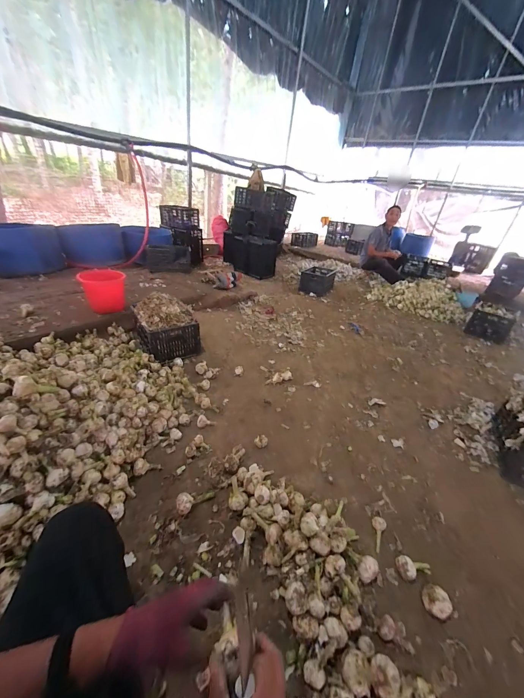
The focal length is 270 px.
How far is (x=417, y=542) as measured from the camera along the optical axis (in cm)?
93.5

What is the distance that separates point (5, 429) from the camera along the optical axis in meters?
0.821

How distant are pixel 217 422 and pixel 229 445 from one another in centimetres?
14.2

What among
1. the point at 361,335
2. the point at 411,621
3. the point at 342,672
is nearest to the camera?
the point at 342,672

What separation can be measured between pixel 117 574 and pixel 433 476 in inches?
50.22

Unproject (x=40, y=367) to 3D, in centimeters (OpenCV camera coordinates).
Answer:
(-115.5, 9.6, 138.6)

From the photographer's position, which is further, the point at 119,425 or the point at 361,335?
the point at 361,335

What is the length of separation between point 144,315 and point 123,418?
72.6 cm

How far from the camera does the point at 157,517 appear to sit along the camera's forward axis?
0.920m

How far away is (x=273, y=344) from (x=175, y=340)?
732mm

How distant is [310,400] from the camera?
5.028 ft

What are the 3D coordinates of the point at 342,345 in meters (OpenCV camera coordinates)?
(0.659, -0.030, 2.177)

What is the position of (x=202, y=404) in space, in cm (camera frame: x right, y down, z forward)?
(-30.9, 29.1, 138.1)

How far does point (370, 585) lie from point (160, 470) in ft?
2.740

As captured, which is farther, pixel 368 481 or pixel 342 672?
pixel 368 481

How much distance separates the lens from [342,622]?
2.237 feet

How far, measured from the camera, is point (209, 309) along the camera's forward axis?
8.014 feet

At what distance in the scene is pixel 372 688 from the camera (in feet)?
2.059

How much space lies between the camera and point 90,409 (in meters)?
1.027

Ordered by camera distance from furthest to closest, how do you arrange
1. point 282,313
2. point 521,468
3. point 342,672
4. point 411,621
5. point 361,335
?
point 282,313 → point 361,335 → point 521,468 → point 411,621 → point 342,672

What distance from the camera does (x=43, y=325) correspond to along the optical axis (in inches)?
65.83

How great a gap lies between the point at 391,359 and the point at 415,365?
24.0cm

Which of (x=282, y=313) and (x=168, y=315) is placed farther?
(x=282, y=313)
